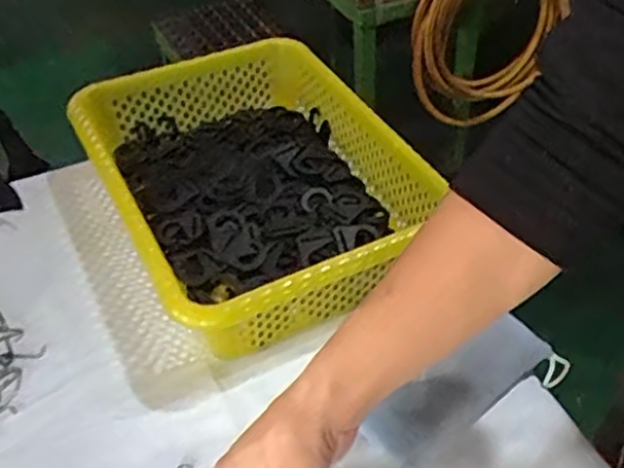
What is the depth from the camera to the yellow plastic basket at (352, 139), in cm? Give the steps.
Opposite edges: (209, 54), (340, 315)
Physical size across the line of sight ≈ 28.0 cm
Apparent size = √((340 - 209)² + (315 - 54)²) = 292 px
Focal length ≈ 680 px
Depth = focal length · physical size / apparent size = 680 · 28.0 / 292 = 65.2 cm
